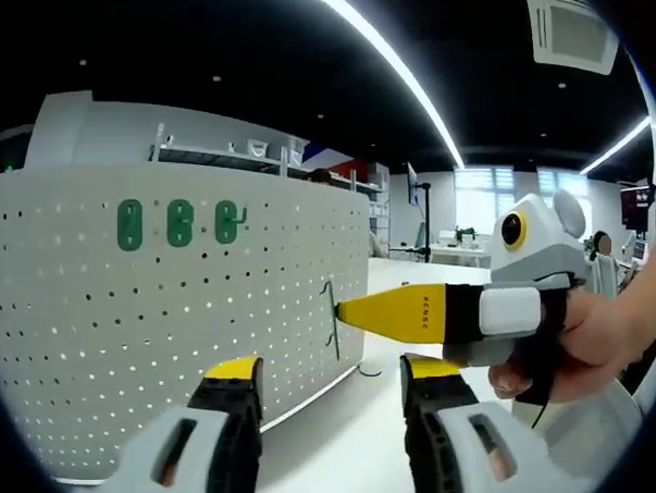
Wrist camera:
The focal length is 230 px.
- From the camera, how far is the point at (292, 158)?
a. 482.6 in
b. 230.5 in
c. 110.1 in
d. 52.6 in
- c. 110.1 in
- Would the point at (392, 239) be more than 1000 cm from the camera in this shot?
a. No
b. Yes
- a. No
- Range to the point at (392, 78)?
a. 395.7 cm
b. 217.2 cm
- b. 217.2 cm
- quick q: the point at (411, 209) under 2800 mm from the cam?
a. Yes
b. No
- b. No
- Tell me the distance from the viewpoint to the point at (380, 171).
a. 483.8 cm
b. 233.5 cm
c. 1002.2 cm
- a. 483.8 cm
